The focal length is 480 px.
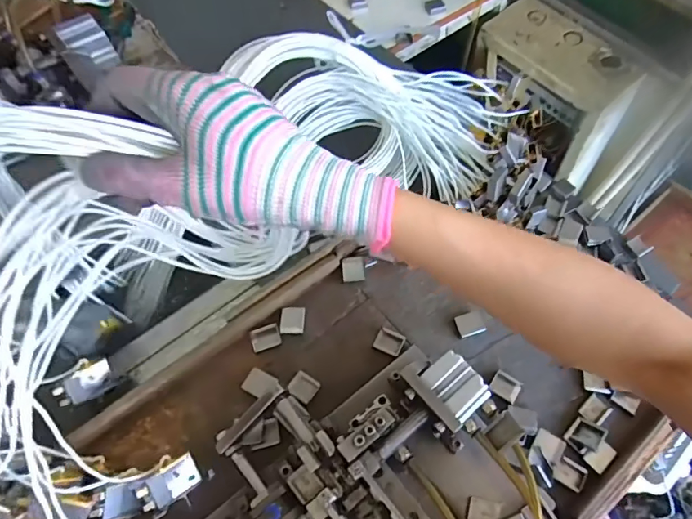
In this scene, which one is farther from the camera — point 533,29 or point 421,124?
point 533,29

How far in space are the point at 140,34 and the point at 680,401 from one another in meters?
0.920

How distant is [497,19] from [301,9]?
0.390 meters

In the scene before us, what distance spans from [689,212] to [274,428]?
1.368 m

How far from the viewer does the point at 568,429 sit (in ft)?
1.610

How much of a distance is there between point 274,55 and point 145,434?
1.538 ft

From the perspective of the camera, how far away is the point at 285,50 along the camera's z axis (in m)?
0.626

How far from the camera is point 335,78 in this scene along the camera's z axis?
623 mm

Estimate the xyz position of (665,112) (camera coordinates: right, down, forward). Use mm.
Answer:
(625, -289, 856)

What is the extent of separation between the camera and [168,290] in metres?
0.676

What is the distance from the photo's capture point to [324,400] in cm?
52.8

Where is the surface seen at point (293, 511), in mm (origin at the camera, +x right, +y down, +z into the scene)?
(-46, 234, 448)

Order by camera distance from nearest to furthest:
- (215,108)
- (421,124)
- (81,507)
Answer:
(215,108), (81,507), (421,124)

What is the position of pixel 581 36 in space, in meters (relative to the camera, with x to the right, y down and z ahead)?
(0.466, -0.442, 0.893)

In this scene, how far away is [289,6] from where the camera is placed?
0.940 metres

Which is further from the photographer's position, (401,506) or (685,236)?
(685,236)

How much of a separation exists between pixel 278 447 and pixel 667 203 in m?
1.324

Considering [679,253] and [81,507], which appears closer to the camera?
[81,507]

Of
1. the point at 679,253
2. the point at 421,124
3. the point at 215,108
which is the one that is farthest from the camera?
the point at 679,253

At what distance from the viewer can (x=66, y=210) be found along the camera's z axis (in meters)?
0.351

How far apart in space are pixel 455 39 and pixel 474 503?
83.0 cm

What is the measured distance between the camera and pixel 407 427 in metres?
0.448

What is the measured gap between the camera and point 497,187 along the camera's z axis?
1.656 ft
